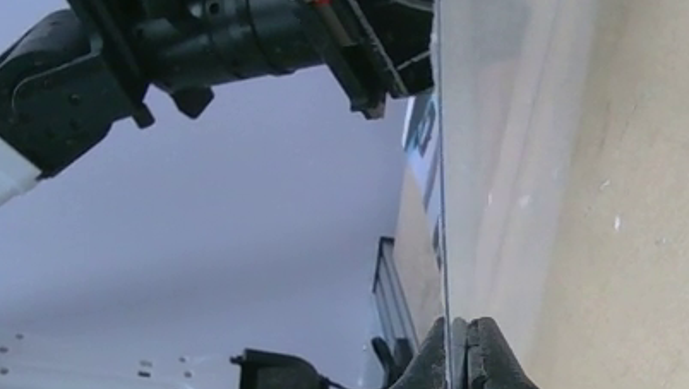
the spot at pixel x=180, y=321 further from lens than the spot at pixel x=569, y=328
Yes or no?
Yes.
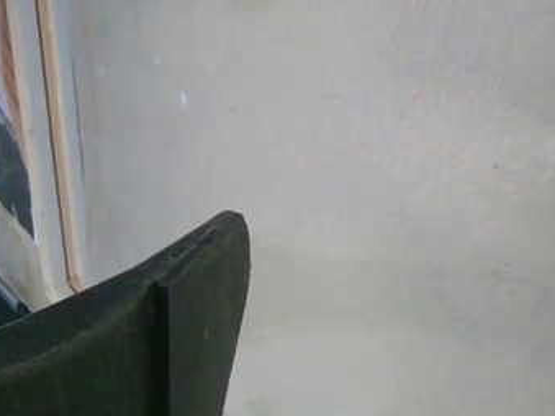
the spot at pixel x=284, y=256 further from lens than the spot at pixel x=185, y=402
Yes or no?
Yes.
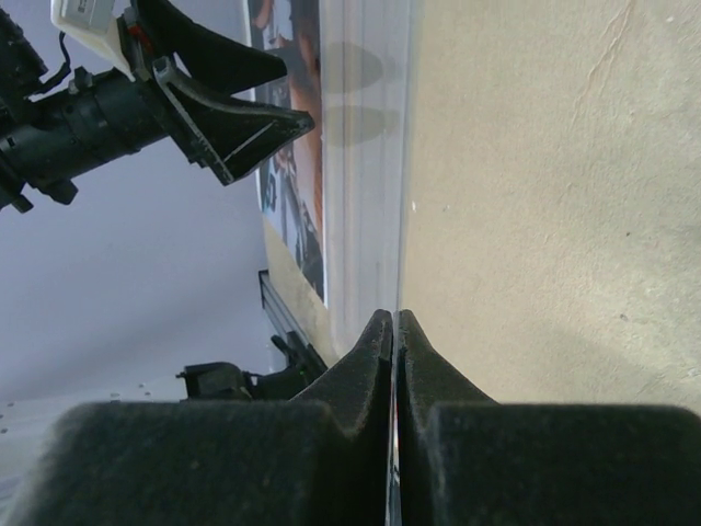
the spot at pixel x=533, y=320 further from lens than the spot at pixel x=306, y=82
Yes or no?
No.
